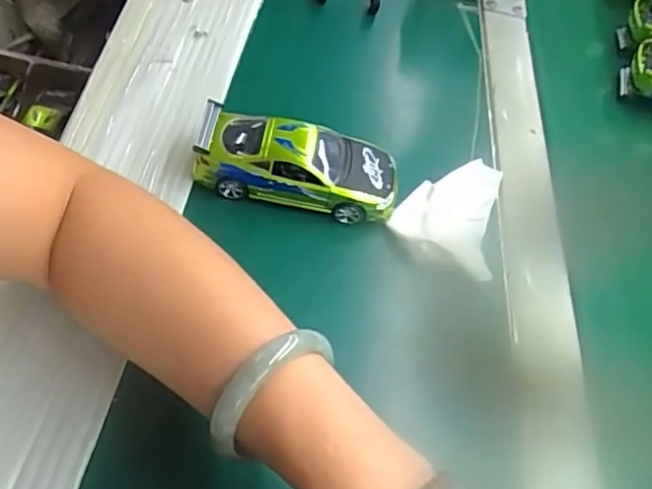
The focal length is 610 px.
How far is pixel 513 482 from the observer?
1.179 ft

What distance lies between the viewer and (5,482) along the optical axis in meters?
0.271

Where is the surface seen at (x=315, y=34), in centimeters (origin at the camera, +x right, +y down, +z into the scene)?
(-1.1, -19.0, 54.2)

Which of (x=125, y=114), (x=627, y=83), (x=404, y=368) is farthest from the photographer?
(x=627, y=83)

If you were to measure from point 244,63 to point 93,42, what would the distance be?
12.26 inches

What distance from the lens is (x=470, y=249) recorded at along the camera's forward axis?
1.291 feet

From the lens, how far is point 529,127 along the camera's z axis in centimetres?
48.2

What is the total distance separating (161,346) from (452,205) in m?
0.218

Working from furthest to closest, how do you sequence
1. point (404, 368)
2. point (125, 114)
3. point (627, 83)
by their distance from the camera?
point (627, 83) → point (125, 114) → point (404, 368)

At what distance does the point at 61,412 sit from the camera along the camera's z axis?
0.942 feet

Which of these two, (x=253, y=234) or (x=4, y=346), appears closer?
(x=4, y=346)

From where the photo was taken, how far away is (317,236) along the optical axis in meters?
0.390

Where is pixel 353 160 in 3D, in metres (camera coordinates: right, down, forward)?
(0.017, -0.055, 0.392)

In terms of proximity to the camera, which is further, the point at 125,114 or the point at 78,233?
the point at 125,114

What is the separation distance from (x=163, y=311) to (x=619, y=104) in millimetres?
454

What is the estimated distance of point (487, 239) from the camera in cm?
40.6

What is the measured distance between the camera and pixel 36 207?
10.28 inches

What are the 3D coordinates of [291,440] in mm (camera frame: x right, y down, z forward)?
(-13, 71, 221)

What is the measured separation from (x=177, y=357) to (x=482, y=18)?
44.7 centimetres

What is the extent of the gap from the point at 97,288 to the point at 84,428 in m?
0.069

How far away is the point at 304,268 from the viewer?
38.3 cm

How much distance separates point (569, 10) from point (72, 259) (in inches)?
24.28

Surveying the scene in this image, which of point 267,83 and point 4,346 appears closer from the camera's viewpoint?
point 4,346
